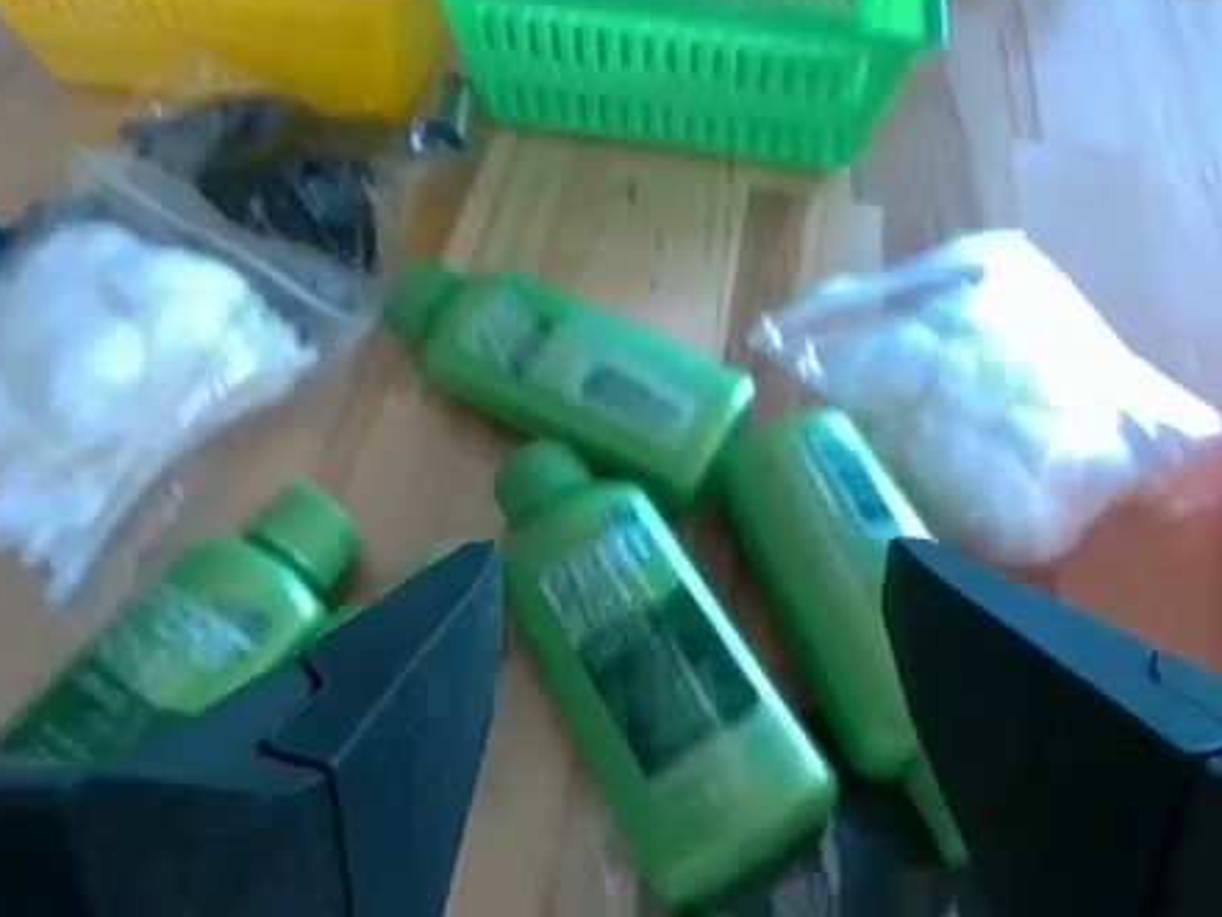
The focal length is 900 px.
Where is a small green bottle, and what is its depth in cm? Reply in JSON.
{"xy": [237, 607], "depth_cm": 17.9}
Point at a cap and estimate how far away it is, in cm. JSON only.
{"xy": [545, 473], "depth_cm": 20.5}
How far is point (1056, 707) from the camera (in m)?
0.071
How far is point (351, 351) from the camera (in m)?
0.242
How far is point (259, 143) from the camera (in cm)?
26.3
